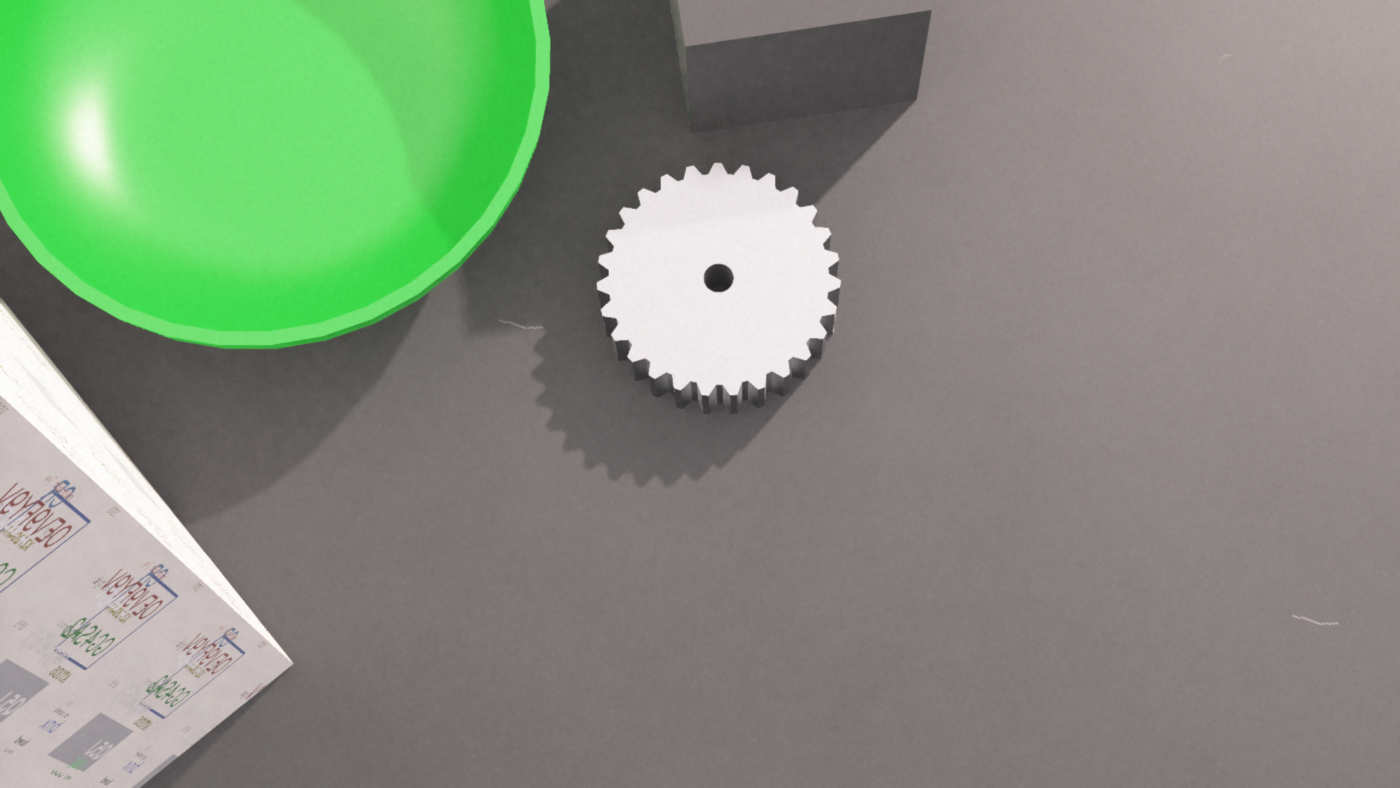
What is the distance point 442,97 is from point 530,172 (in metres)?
0.027

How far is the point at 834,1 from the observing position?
558 mm

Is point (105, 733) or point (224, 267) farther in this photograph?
point (224, 267)

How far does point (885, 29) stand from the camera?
56.4 centimetres

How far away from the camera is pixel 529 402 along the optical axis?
59.2 centimetres

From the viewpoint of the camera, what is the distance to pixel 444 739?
0.573m

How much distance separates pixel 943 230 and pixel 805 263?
0.038m

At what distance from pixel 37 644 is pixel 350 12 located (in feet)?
0.702

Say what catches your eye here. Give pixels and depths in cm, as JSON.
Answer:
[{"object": "gear", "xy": [703, 255], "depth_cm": 58.2}]

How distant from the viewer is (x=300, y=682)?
0.577 m

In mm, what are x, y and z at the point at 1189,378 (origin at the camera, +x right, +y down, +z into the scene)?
(110, -3, 590)

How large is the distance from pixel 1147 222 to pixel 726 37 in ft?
0.366

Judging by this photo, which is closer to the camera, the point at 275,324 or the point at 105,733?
the point at 105,733

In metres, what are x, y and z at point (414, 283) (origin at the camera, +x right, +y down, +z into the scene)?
(-0.061, -0.024, 0.563)

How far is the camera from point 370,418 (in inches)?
23.29

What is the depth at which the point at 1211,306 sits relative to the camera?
594mm

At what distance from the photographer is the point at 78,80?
1.975 feet
